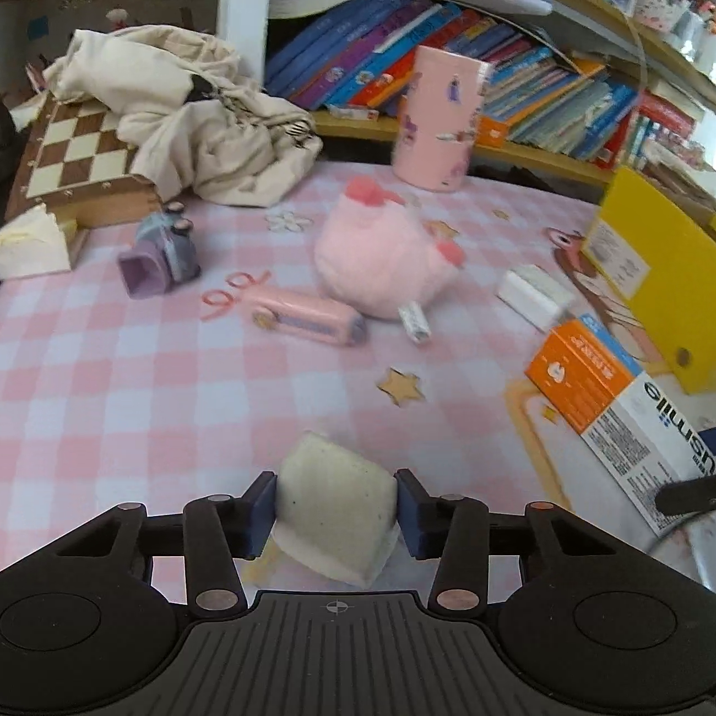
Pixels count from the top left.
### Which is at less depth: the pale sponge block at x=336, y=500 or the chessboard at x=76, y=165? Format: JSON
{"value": "pale sponge block"}

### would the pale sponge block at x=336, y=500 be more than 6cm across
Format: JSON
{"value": false}

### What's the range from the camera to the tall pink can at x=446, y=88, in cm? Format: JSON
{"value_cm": 33.0}

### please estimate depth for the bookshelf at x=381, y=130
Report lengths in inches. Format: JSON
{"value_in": 17.4}

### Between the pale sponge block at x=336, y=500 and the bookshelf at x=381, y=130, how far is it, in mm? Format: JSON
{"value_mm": 469}

